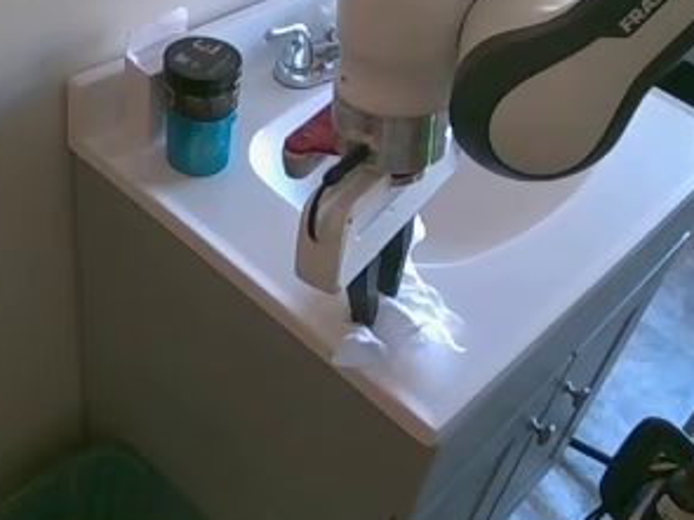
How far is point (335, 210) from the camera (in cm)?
63.1
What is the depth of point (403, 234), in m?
0.757
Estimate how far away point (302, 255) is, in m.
0.658
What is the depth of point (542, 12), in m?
0.531
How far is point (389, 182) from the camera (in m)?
0.669
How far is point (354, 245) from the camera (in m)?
0.658
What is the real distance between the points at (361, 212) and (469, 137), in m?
0.123
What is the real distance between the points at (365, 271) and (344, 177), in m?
0.112
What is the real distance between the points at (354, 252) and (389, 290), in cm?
14.8
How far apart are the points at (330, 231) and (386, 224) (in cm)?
7.6
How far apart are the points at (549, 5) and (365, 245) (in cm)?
22.0
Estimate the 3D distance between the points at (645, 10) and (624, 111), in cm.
5.8
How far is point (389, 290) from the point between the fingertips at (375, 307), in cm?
2.0
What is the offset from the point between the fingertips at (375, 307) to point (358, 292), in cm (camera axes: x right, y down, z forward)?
-1.7, -1.6, -4.7
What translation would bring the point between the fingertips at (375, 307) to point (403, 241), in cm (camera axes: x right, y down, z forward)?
2.1, -5.7, -3.3
